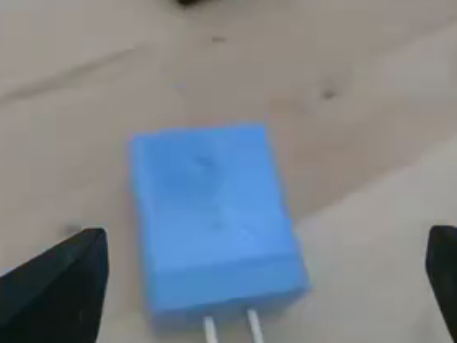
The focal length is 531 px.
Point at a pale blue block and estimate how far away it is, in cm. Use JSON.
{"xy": [216, 221], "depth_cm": 16.0}
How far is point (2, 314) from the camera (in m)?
0.069
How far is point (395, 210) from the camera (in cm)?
19.4
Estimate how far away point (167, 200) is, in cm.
16.4
